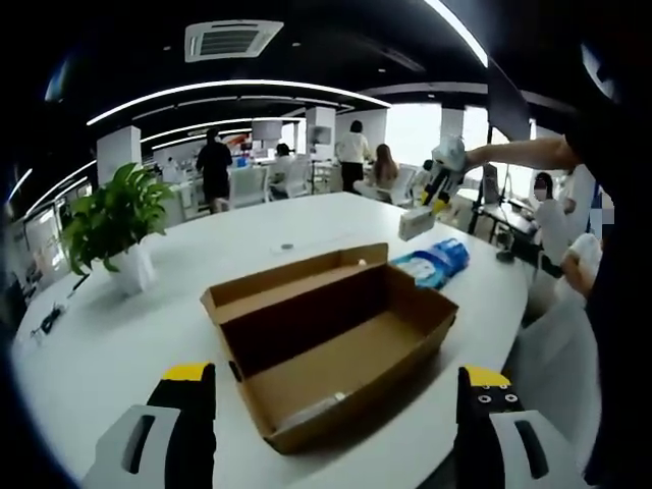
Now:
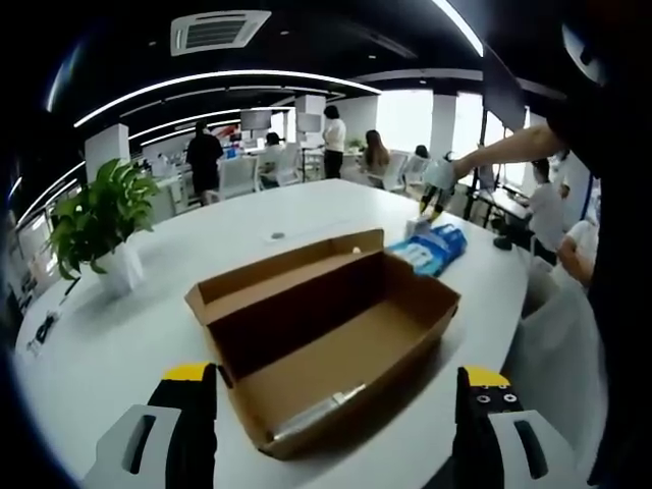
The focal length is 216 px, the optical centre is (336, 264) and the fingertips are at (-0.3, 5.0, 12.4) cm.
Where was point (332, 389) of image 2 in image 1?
[335, 388]
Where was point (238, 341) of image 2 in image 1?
[248, 341]
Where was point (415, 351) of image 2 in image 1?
[413, 356]
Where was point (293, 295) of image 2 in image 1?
[302, 302]
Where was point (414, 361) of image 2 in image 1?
[413, 365]
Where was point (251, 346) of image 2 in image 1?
[260, 346]
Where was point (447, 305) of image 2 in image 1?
[445, 315]
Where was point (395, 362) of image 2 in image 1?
[394, 365]
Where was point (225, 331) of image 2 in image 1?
[236, 332]
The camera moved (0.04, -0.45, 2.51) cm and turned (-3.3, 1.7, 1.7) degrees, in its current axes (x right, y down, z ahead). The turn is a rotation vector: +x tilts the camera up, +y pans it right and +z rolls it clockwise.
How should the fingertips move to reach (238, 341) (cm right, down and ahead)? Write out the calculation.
In image 1: (248, 341)
Lens distortion: too large to triangulate
Estimated depth ≈ 24.0 cm
Right of the camera ≈ -12.4 cm
Down from the camera ≈ 9.7 cm
From the fingertips = (right, down, depth) - fingertips = (-12.4, 9.7, 24.0) - (-0.3, 5.0, 12.4) = (-12.1, 4.7, 11.6) cm
Is that point where the fingertips would close? no
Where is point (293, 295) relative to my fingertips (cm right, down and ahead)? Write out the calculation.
In image 1: (302, 302)
Lens distortion: small
Corrected for the turn = (302, 302) rotated by (3.3, -1.7, -1.7) degrees = (297, 291)
Parallax in x = 297 - 293 = 4 px, too small to triangulate
Estimated depth ≈ 27.4 cm
Right of the camera ≈ -5.6 cm
Down from the camera ≈ 4.0 cm
From the fingertips = (right, down, depth) - fingertips = (-5.6, 4.0, 27.4) - (-0.3, 5.0, 12.4) = (-5.3, -1.0, 15.0) cm
Is that point where the fingertips would close? no
